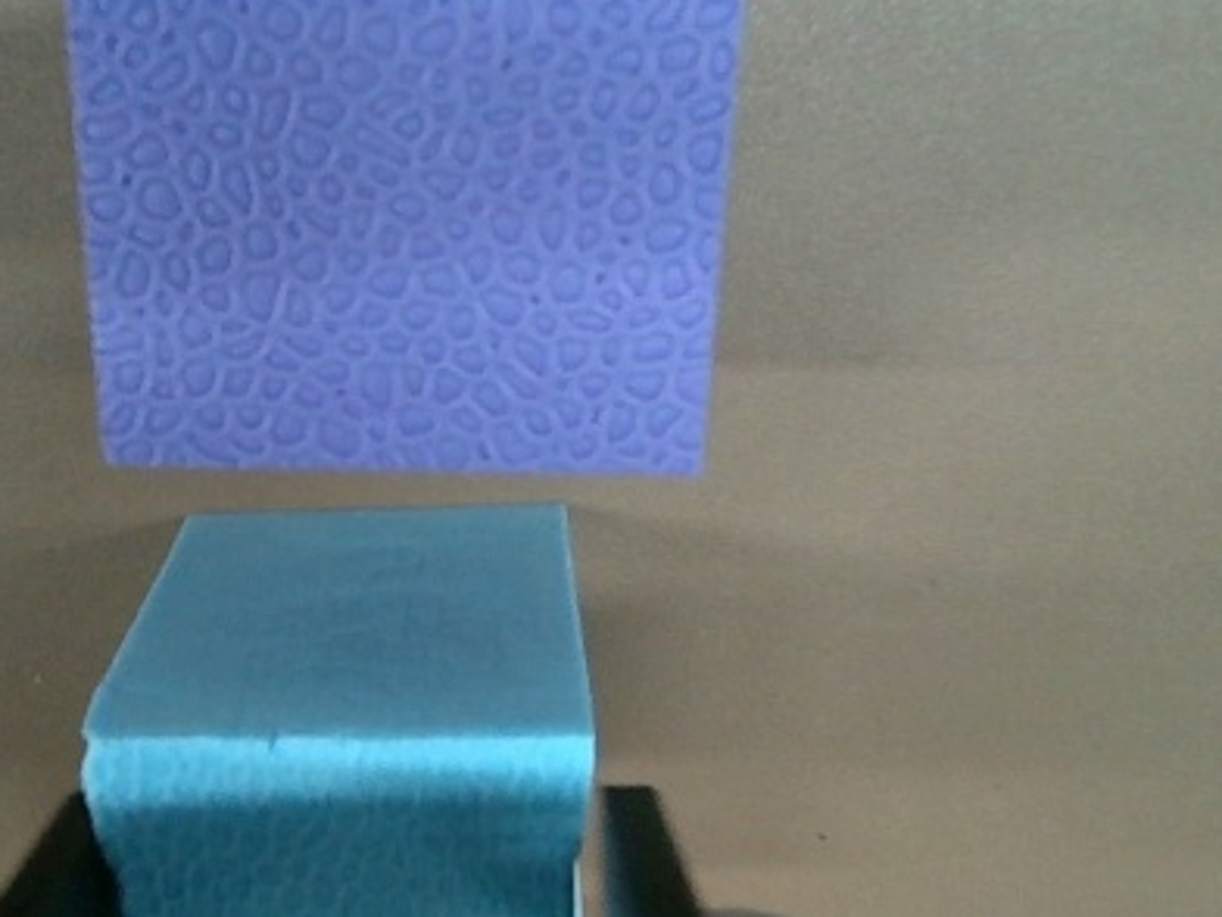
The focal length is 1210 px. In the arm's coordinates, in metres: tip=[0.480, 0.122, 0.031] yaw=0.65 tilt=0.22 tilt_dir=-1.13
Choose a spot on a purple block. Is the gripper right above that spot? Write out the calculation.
Purple block: at (403, 148)
Where the gripper would land: (364, 852)
Gap right in the picture ≈ 0.005 m
Gap up in the picture ≈ 0.091 m
Picture right, in the arm's axes = (cos(yaw), sin(yaw)) = (cos(0.65), sin(0.65)) = (0.796, 0.605)
Picture up, in the arm's axes = (-sin(yaw), cos(yaw)) = (-0.605, 0.796)
Move = gap right * picture right + gap up * picture up = 0.005 * (0.796, 0.605) + 0.091 * (-0.605, 0.796) = (-0.051, 0.075) m
New position = tip + move = (0.480, 0.122) + (-0.051, 0.075) = (0.429, 0.197) m
Length of the move = sqrt((-0.051)^2 + 0.075^2) = 0.091 m
Lined up (within 0.02 m)? 0.091 >= 0.02, so no
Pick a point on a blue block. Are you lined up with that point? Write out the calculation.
Blue block: at (347, 631)
Where the gripper would land: (364, 852)
Gap right in the picture ≈ -0.002 m
Gap up in the picture ≈ 0.033 m
Picture right, in the arm's axes = (cos(yaw), sin(yaw)) = (cos(0.65), sin(0.65)) = (0.796, 0.605)
Picture up, in the arm's axes = (-sin(yaw), cos(yaw)) = (-0.605, 0.796)
Move = gap right * picture right + gap up * picture up = -0.002 * (0.796, 0.605) + 0.033 * (-0.605, 0.796) = (-0.022, 0.025) m
New position = tip + move = (0.480, 0.122) + (-0.022, 0.025) = (0.458, 0.147) m
Length of the move = sqrt((-0.022)^2 + 0.025^2) = 0.033 m
Lined up (within 0.02 m)? 0.033 >= 0.02, so no
